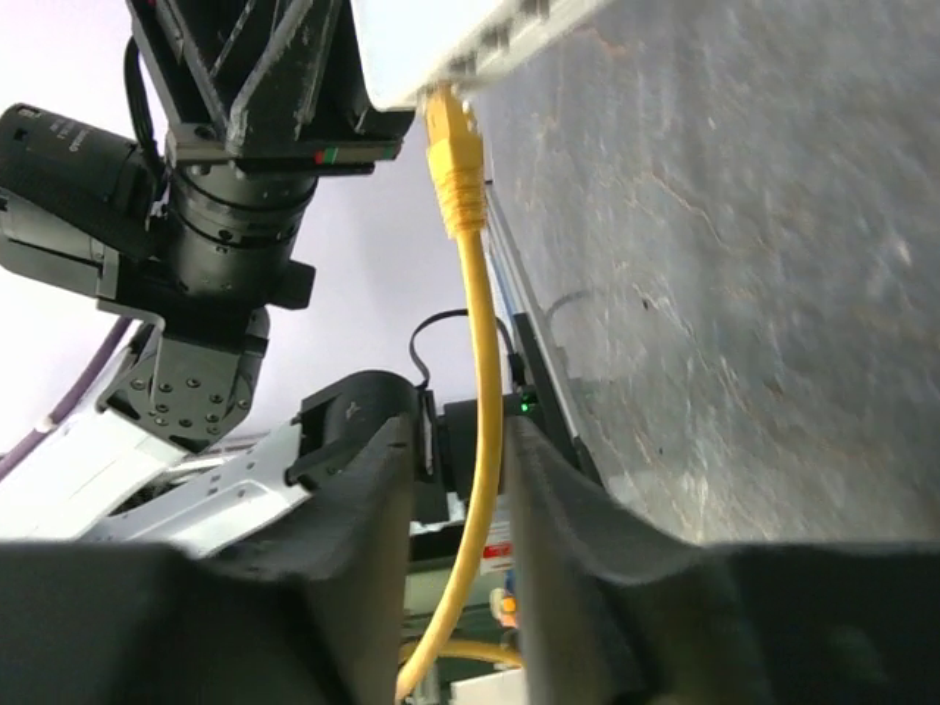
> Distance, please: fingertips to the yellow plug seen at (453, 147).
63 millimeters
